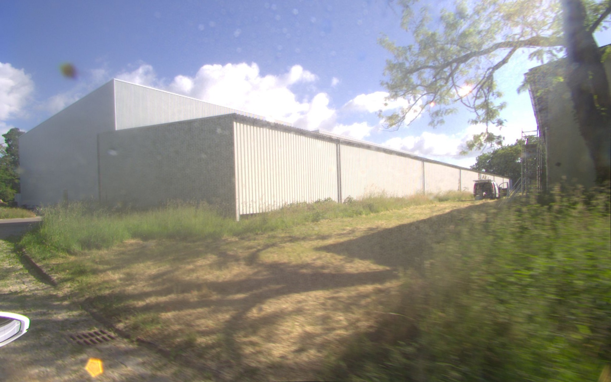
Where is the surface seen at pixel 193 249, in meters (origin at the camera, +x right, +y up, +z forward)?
(-2.82, -1.26, 7.84)

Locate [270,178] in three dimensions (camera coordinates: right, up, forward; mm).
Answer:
(-1592, 805, 13944)

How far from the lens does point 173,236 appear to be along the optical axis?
9638 mm

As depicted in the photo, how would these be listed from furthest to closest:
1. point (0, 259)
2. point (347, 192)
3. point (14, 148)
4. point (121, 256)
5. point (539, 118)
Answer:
point (14, 148) > point (347, 192) > point (539, 118) > point (0, 259) > point (121, 256)

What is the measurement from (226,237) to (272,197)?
5077 millimetres

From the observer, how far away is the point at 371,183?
21.6 metres

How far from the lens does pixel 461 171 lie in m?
42.9

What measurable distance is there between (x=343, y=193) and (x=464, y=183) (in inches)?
1272

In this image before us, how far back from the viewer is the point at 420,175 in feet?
96.8

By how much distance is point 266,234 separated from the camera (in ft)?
31.5

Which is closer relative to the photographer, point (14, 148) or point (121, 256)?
point (121, 256)

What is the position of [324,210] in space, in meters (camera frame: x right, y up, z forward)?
(0.78, -0.57, 13.27)

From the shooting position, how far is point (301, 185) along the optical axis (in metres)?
15.7

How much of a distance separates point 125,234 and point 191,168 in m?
5.92

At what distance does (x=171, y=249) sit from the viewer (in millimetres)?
7854

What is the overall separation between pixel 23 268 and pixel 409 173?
25631 millimetres

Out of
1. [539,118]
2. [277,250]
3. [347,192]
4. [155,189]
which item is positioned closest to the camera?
[277,250]

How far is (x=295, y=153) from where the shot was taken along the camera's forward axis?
1531 cm

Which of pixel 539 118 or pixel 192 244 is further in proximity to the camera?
pixel 539 118

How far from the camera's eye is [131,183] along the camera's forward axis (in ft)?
59.9

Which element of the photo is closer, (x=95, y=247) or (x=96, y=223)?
(x=95, y=247)

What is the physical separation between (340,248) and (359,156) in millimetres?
13421

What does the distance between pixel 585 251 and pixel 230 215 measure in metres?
11.4
